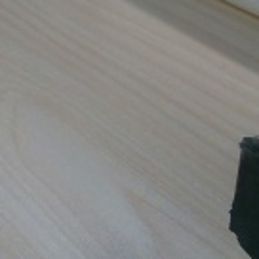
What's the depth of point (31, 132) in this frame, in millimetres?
That's 185 millimetres.
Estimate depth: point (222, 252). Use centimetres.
I'd say 15.6 centimetres.
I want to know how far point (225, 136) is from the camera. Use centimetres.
The camera is 18.9 centimetres from point (225, 136).
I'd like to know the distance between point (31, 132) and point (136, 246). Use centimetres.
~7.0 centimetres
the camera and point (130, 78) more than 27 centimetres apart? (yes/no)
No
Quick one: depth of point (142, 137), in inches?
It's 7.3 inches away.
